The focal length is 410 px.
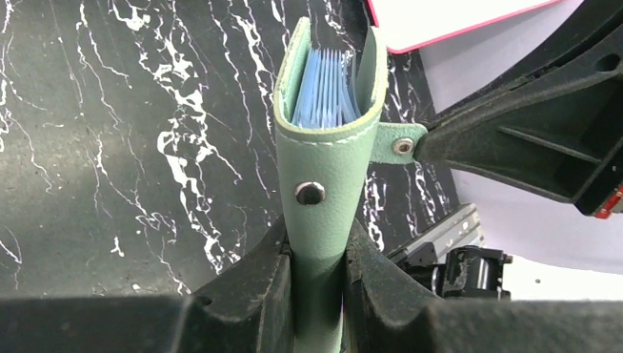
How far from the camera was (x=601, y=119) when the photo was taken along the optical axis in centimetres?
17.3

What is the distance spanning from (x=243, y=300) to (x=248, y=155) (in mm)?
361

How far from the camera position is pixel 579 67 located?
0.520ft

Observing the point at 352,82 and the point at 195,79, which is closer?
the point at 352,82

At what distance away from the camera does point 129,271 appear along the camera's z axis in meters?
0.328

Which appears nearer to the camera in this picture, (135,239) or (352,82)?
(352,82)

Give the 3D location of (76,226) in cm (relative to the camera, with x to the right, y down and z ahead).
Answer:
(-17.2, 3.7, 30.7)

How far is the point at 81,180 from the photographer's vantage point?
31.5cm

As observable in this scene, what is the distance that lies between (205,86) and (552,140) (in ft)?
1.049

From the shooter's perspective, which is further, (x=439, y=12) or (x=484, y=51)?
(x=484, y=51)

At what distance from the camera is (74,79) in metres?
0.323

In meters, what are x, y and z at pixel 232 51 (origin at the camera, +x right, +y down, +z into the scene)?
(-0.083, -0.132, 0.439)

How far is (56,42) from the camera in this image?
318 millimetres

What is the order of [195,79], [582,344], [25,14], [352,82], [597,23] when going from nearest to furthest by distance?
[582,344] → [352,82] → [597,23] → [25,14] → [195,79]

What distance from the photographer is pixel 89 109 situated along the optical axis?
327 millimetres

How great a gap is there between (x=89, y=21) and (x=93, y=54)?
28mm

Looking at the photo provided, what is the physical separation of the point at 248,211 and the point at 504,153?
11.14 inches

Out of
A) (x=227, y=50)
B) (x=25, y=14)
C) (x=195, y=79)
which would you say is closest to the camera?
(x=25, y=14)

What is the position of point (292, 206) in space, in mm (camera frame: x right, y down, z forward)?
(-4, 7, 98)

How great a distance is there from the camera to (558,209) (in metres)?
0.688

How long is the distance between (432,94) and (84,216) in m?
0.639

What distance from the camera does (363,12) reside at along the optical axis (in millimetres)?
633

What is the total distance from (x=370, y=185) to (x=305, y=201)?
0.484 m
